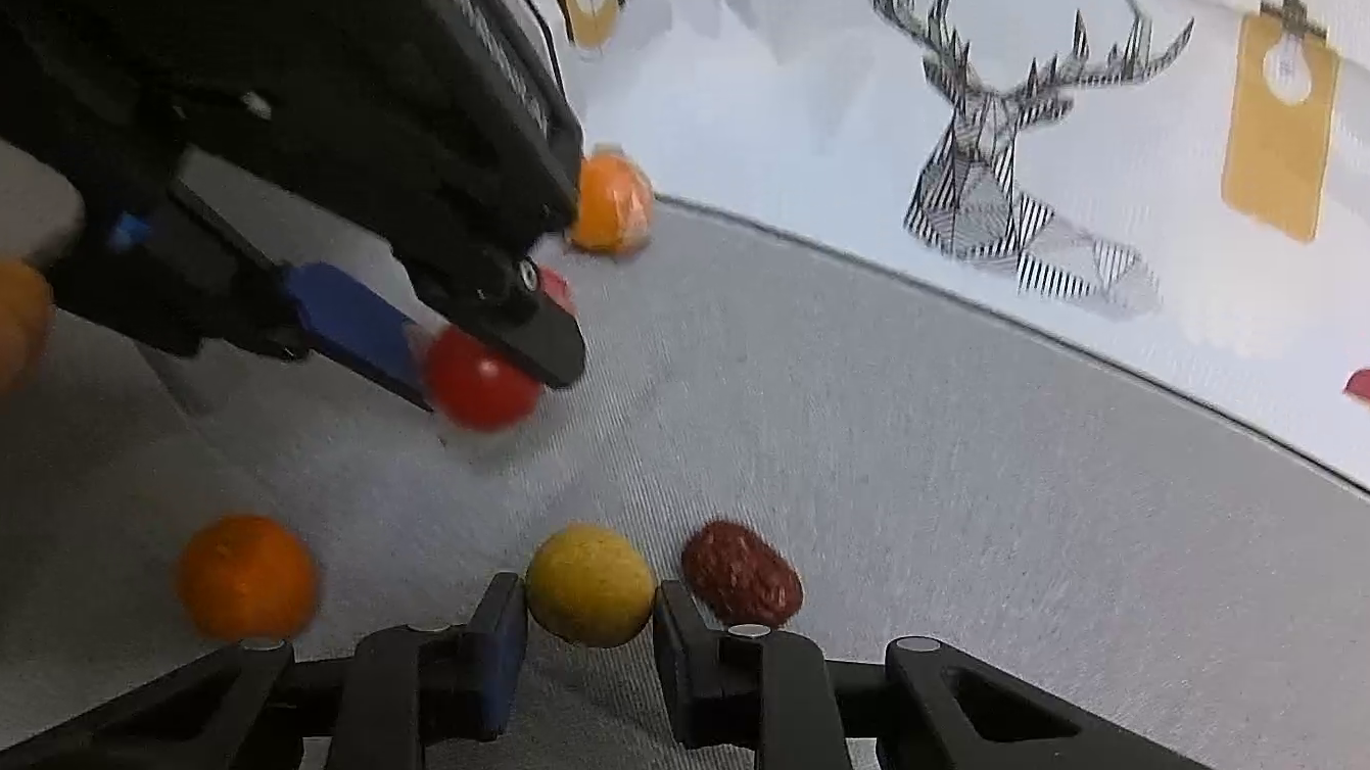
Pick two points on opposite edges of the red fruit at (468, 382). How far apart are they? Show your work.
Real size ≈ 2.8 cm
Endpoints: (426, 353), (521, 420)
Apparent size = √((521 − 426)² + (420 − 353)²) = 116 px
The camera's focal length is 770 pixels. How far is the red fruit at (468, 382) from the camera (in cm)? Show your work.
Depth = focal length × real size ÷ apparent size = 770 × 2.8 ÷ 116 = 18.6 cm
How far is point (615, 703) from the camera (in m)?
0.177
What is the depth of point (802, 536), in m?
0.208
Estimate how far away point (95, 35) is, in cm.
7.1
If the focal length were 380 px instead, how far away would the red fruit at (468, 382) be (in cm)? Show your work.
Depth = focal length × real size ÷ apparent size = 380 × 2.8 ÷ 116 = 9.2 cm
